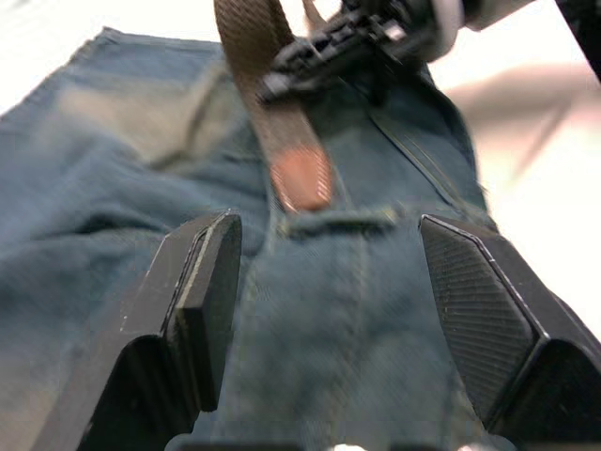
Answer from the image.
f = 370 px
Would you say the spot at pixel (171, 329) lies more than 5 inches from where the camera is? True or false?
false

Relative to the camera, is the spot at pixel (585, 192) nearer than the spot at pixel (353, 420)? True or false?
false

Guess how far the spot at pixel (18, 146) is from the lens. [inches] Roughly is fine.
Maybe 12 inches.

